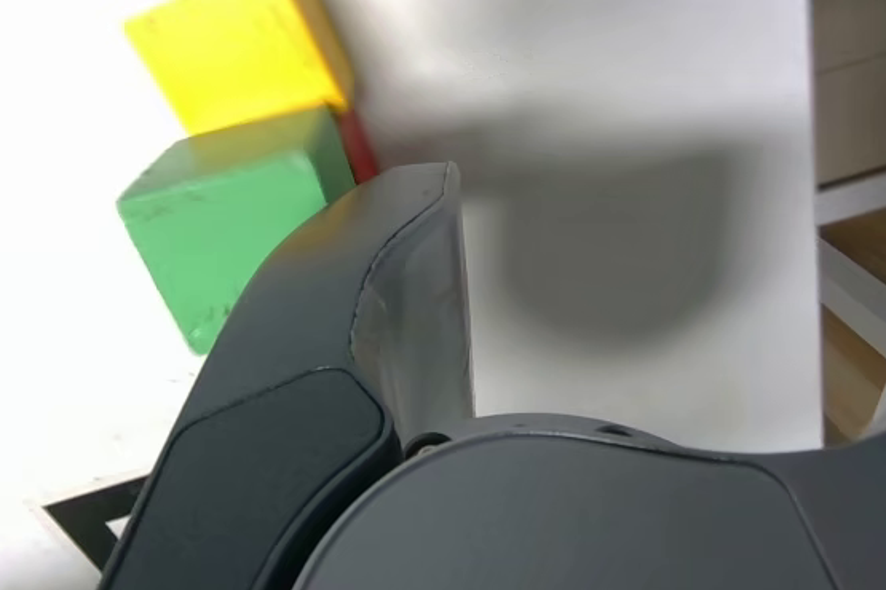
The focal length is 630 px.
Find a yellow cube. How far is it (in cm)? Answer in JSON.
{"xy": [241, 50], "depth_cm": 14.7}
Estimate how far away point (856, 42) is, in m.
1.07
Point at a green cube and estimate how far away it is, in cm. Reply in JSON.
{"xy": [230, 190], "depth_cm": 13.3}
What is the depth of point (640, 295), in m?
0.24
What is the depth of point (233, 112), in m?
0.15
